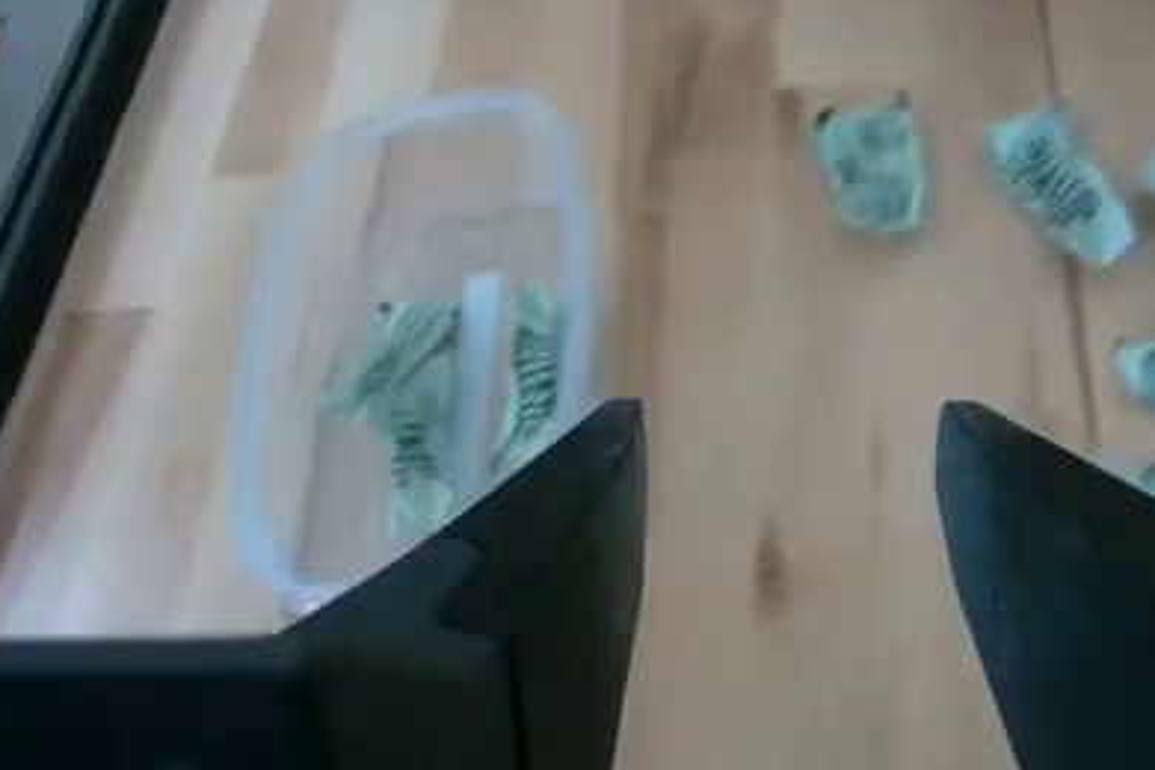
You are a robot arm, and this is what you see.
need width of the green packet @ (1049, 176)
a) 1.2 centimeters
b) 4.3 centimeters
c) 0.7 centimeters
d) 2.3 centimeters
d
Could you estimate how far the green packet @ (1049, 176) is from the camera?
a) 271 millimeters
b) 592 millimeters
a
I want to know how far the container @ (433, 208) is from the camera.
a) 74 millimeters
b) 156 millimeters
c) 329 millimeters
c
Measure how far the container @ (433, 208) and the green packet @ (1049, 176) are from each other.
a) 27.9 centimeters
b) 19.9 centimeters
b
